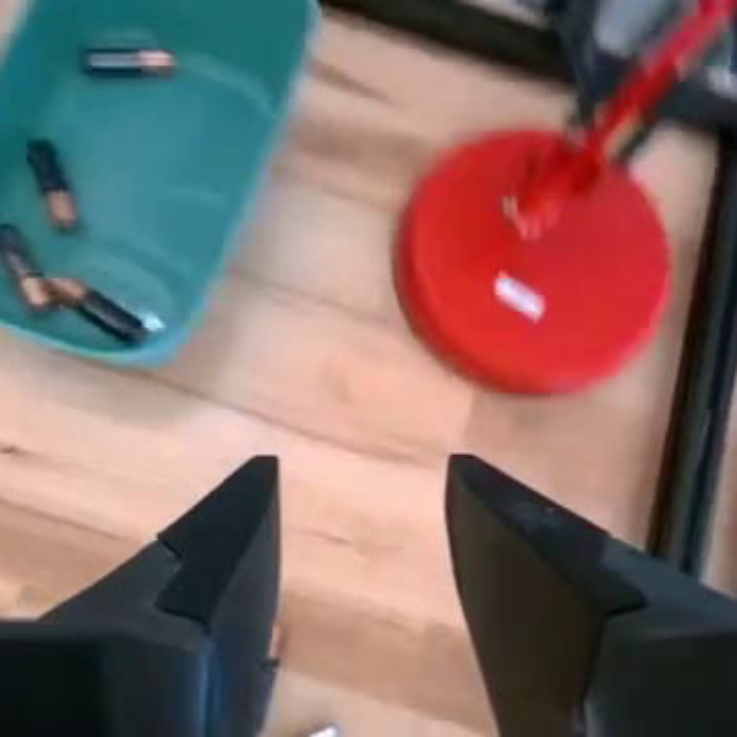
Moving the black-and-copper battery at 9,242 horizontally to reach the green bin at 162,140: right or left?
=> right
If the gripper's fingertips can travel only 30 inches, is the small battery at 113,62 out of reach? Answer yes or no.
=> no
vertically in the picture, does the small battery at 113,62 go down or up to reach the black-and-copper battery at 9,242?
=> down
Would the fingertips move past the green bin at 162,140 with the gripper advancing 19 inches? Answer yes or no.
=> yes
